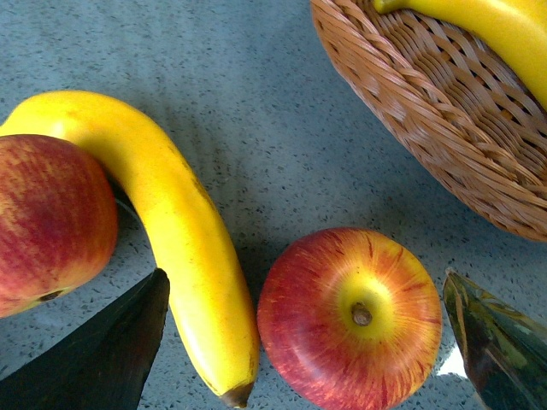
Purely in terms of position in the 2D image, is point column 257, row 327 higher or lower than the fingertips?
Lower
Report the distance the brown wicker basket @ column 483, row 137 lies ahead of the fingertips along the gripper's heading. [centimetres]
7.7
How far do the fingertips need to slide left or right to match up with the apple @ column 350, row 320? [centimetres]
right 2.0
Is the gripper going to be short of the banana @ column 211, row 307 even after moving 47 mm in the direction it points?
No
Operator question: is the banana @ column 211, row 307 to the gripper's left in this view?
Yes
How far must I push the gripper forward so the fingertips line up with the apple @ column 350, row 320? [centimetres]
1.1
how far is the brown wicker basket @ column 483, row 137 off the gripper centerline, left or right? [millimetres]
right 90
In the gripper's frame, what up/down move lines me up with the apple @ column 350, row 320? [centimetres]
down 2.8
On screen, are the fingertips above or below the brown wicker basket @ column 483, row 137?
Below
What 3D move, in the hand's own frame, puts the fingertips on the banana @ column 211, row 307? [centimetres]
left 3.5 / down 3.9 / forward 2.8
